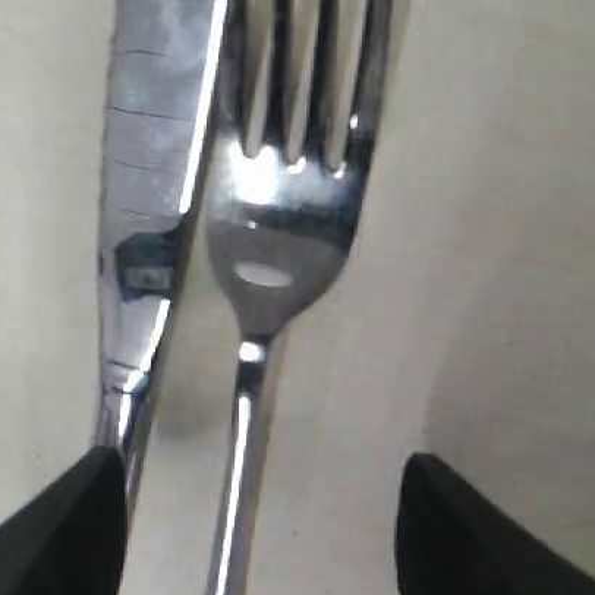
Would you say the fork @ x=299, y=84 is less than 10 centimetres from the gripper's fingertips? Yes
